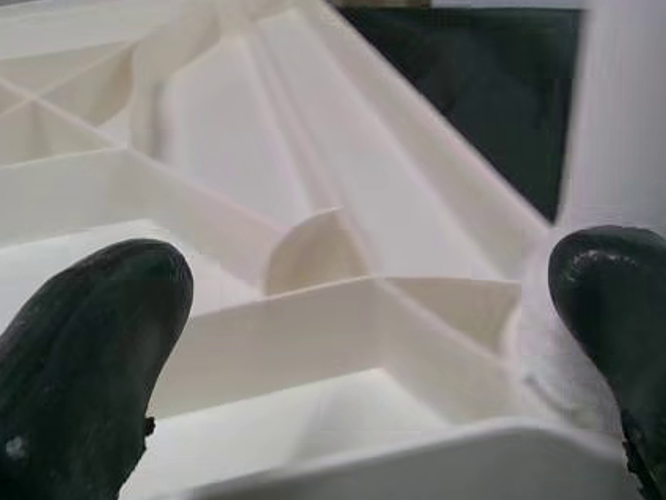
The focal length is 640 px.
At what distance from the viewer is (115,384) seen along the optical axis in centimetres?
7.4

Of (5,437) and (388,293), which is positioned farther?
(388,293)

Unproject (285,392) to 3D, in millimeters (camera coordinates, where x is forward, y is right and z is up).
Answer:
(147, -11, -32)

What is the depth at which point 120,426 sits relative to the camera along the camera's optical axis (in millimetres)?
74

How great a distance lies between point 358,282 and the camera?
0.142m

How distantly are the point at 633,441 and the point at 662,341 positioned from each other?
0.016 meters

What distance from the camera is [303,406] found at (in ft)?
0.472

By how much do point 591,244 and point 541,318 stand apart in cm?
2.7

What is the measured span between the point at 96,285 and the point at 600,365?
0.069m

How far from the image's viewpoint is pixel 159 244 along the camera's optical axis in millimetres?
97

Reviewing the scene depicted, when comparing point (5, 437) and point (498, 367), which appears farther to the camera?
point (498, 367)

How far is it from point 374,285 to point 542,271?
0.129 feet

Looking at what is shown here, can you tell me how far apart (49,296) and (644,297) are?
73mm

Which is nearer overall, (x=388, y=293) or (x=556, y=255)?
(x=556, y=255)

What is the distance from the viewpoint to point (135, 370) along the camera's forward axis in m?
0.079

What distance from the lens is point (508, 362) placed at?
123 millimetres

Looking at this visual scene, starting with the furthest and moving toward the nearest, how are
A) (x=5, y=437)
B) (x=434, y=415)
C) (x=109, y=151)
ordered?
(x=109, y=151) → (x=434, y=415) → (x=5, y=437)

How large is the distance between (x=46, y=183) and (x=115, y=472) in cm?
14.5

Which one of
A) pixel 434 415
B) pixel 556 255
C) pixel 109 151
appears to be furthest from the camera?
pixel 109 151

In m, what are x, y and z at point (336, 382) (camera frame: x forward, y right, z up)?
(0.148, 0.001, -0.030)

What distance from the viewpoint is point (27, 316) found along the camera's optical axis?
7.2cm

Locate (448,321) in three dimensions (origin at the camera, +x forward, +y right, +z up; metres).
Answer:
(0.138, 0.025, -0.015)

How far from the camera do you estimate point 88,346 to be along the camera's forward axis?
0.070 meters
